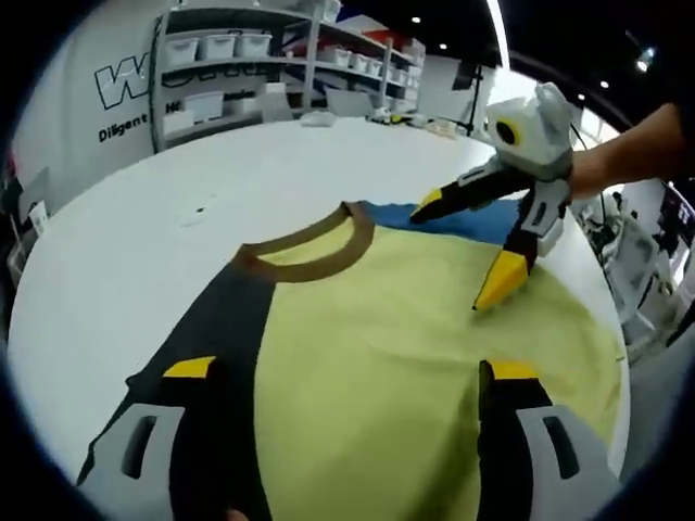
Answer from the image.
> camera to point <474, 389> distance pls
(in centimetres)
11.2
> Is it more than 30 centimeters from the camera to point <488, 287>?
no
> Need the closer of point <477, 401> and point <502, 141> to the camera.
point <477, 401>
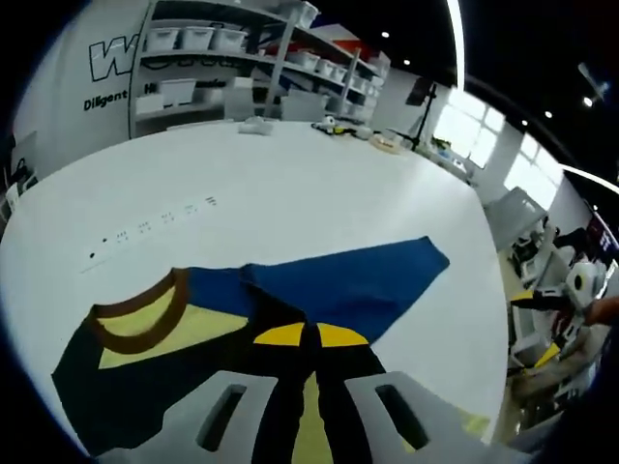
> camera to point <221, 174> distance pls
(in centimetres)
40.1
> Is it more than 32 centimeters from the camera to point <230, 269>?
no
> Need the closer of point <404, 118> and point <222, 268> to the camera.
point <222, 268>
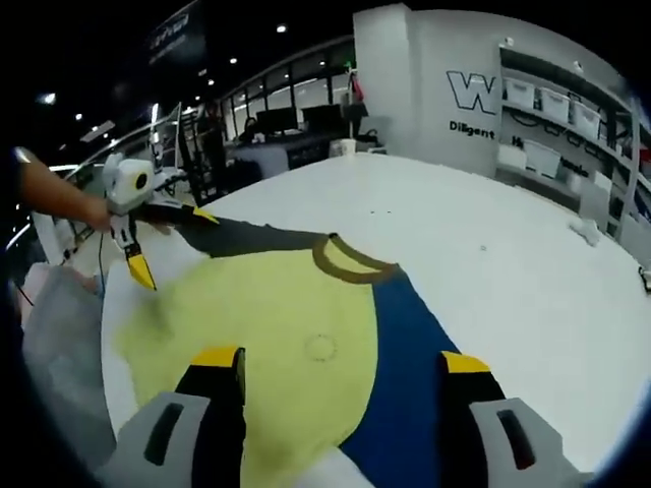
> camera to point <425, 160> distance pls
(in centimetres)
225.2
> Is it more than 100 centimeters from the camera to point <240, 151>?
yes
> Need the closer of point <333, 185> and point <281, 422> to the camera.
point <281, 422>
